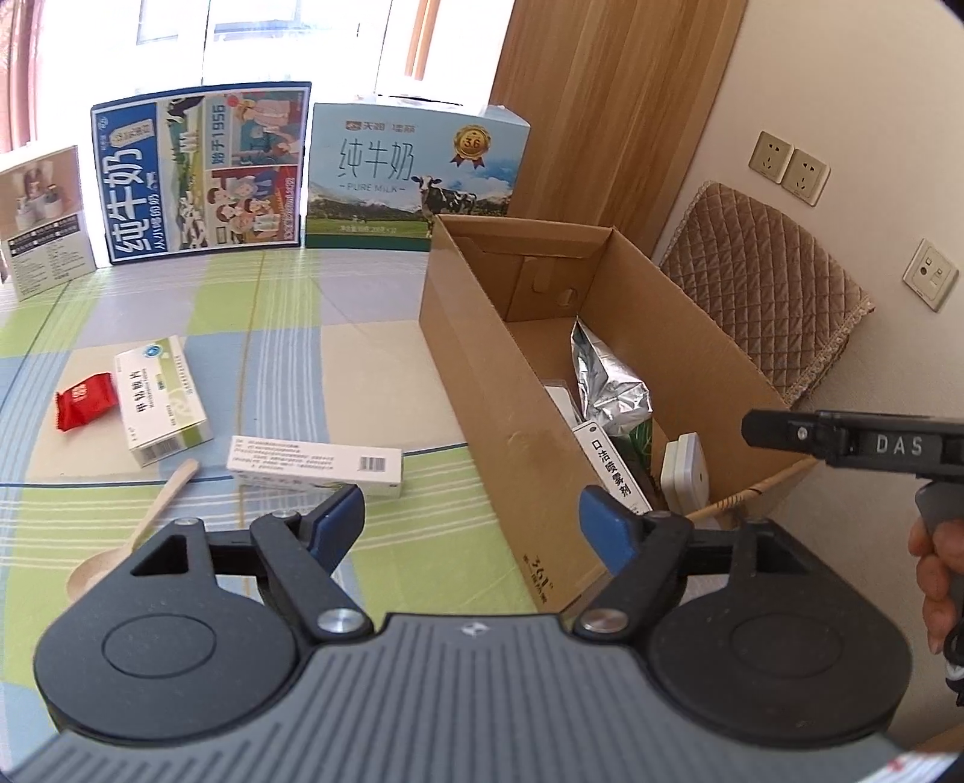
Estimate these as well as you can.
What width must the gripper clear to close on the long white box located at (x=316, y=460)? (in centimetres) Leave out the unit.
3.1
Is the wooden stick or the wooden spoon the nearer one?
wooden stick
